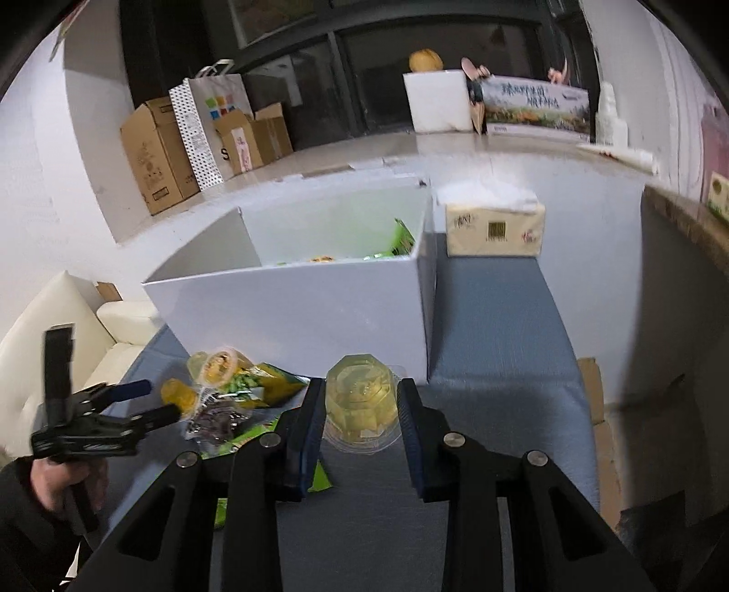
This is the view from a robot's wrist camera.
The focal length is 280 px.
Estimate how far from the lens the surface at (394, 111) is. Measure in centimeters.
approx. 75.2 cm

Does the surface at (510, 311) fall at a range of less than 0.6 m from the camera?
yes

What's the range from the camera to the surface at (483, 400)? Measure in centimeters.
approx. 19.9 cm

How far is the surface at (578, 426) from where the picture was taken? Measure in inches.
approx. 6.1 in

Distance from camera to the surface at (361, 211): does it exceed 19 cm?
yes

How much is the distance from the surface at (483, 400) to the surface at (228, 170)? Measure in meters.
approx. 0.925 m

